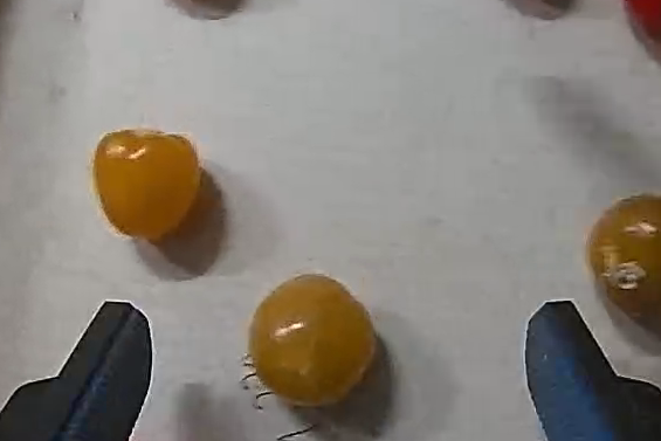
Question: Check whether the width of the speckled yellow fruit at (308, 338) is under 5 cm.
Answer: Yes.

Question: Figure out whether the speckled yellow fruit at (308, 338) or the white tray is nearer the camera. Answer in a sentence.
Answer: Of the white tray and the speckled yellow fruit at (308, 338), the camera is closer to the speckled yellow fruit.

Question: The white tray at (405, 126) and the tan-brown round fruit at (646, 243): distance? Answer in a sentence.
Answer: The segment joining the white tray at (405, 126) and the tan-brown round fruit at (646, 243) has a length of 5.5 cm.

